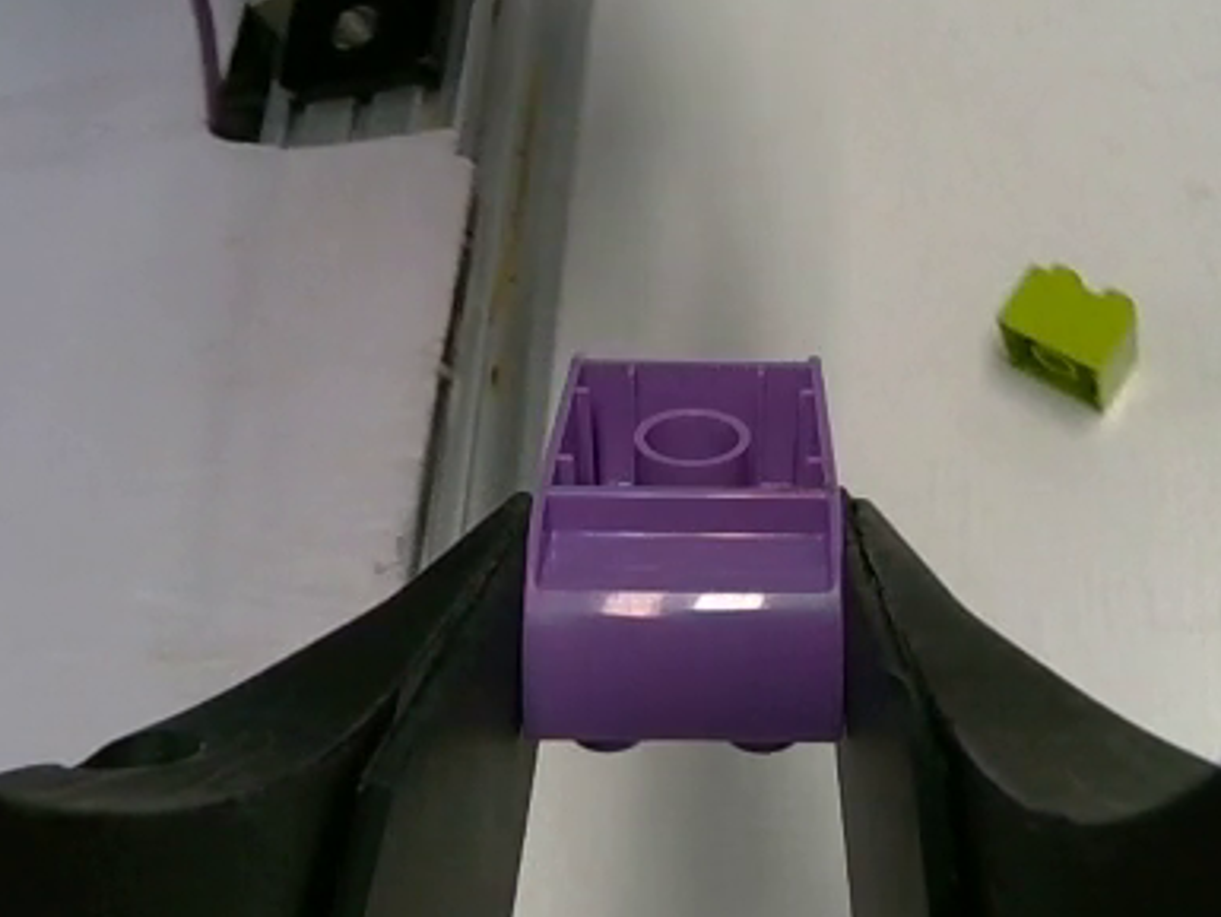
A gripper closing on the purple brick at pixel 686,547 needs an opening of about 3.1 cm.
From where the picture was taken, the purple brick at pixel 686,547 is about 12.4 cm away.
